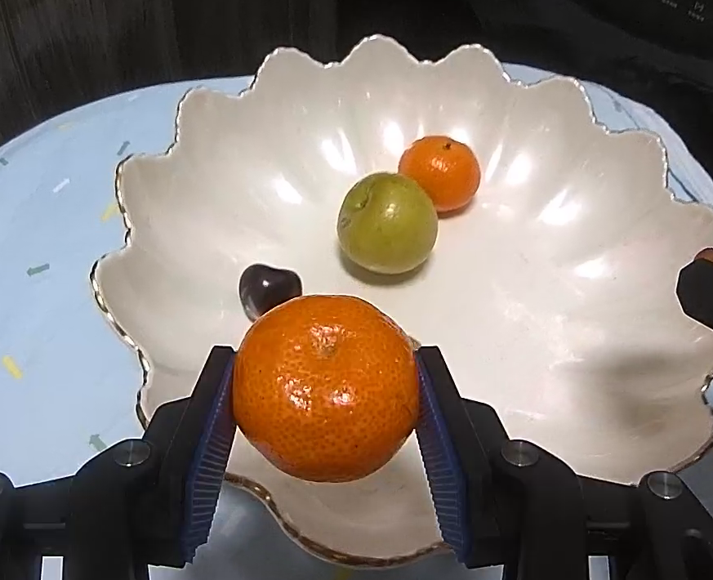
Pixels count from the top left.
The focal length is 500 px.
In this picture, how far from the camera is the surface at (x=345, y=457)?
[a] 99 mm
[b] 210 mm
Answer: [a]
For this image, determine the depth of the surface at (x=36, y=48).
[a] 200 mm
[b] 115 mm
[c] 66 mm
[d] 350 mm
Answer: [d]
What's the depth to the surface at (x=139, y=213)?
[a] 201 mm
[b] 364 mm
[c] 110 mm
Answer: [a]
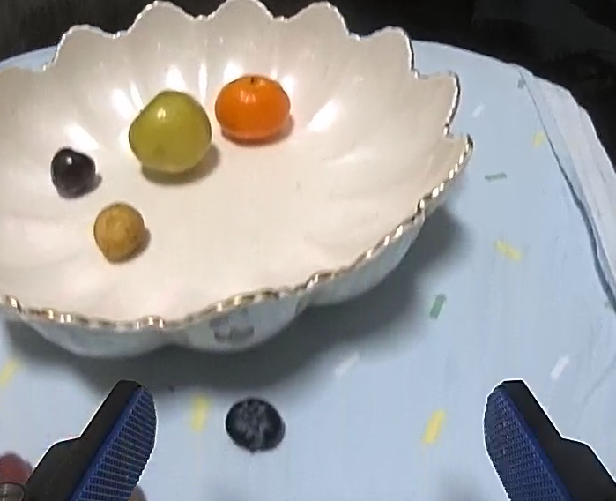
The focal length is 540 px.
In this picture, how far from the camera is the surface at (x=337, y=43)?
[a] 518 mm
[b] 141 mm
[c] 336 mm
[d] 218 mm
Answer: [c]
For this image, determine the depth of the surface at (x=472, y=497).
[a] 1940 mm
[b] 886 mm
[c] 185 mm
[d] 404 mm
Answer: [c]
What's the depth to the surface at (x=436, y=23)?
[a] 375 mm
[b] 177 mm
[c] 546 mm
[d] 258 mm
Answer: [c]
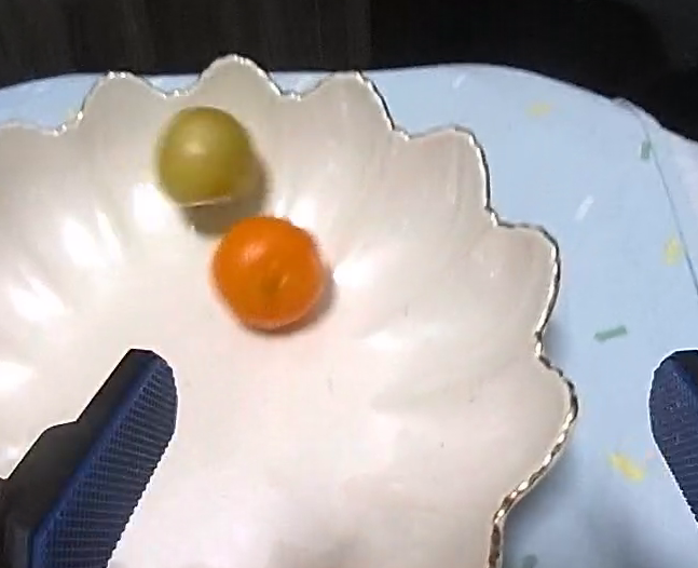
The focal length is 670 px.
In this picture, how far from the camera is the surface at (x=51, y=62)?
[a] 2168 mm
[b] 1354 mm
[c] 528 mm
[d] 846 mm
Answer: [c]
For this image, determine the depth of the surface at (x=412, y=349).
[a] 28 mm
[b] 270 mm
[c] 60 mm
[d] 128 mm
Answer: [b]
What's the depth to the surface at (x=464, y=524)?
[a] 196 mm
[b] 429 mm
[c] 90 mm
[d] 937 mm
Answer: [a]
